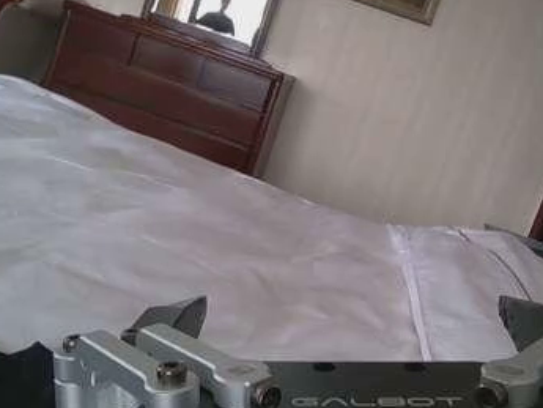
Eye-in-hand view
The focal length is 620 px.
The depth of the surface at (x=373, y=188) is 3.5 m.
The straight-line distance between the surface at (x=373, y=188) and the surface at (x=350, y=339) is 2.8 m.
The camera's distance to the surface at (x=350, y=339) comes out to 0.8 m.
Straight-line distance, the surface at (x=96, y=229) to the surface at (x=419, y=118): 2.9 m.
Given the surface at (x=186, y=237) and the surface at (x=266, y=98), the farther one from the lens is the surface at (x=266, y=98).
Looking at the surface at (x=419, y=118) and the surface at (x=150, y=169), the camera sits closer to the surface at (x=150, y=169).
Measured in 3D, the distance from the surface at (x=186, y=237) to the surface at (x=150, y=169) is 0.4 m.
